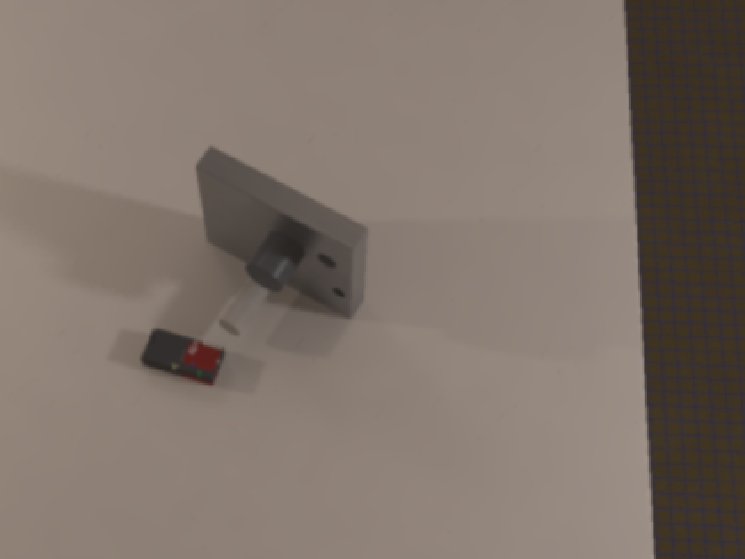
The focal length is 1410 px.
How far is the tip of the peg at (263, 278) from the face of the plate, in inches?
1.2
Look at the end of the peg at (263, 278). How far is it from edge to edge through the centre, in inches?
1.2
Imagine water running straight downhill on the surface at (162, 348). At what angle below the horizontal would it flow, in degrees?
0
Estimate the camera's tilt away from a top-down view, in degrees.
27
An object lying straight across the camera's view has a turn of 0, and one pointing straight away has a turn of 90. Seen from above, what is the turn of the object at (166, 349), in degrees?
17
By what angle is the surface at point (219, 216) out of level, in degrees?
90
